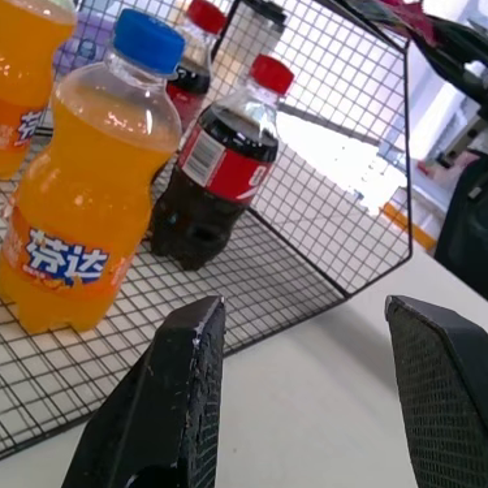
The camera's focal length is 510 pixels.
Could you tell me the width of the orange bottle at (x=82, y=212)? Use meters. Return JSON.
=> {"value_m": 0.053}
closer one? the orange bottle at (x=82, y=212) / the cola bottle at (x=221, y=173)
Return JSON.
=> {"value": "orange bottle"}
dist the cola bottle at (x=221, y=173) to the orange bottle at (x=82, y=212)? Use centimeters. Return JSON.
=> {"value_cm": 12.6}
